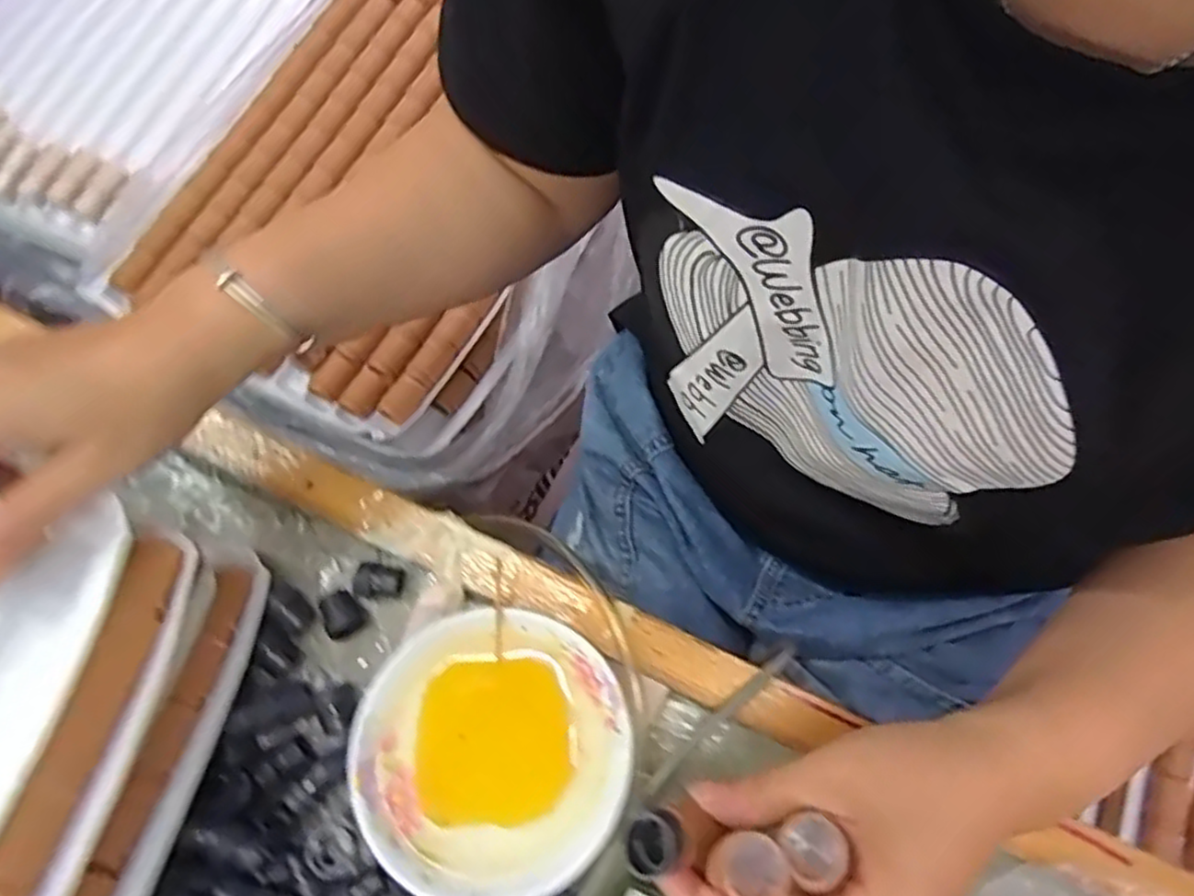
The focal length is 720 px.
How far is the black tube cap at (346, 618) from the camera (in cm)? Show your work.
Endpoints: (328, 593), (354, 634)
Physical span: about 2.7 cm
Span in the image = sqrt((354 - 328)^2 + (634 - 593)^2) = 49 px
Distance from the camera = focal length * physical span / span in the image = 720 * 2.7 / 49 = 39.7 cm
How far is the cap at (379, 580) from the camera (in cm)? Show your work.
Endpoints: (351, 580), (406, 580)
Physical span: about 3.0 cm
Span in the image = 406 - 351 = 55 px
Distance from the camera = focal length * physical span / span in the image = 720 * 3.0 / 55 = 39.3 cm
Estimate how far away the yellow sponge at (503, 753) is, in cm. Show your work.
Endpoints: (500, 656), (500, 826)
Physical span: about 8.5 cm
Span in the image = 826 - 656 = 170 px
Distance from the camera = focal length * physical span / span in the image = 720 * 8.5 / 170 = 36.0 cm
